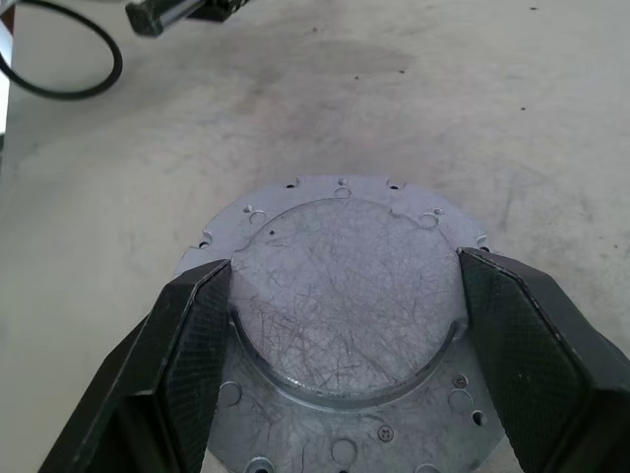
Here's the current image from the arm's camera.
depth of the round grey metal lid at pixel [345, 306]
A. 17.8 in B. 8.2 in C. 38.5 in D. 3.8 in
D.
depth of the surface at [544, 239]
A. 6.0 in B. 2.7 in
A.
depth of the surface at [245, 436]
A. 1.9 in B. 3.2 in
B.
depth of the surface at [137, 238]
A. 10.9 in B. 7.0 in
B.
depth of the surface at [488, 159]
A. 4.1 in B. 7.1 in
B.
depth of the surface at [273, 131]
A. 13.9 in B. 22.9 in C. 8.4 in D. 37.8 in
C.
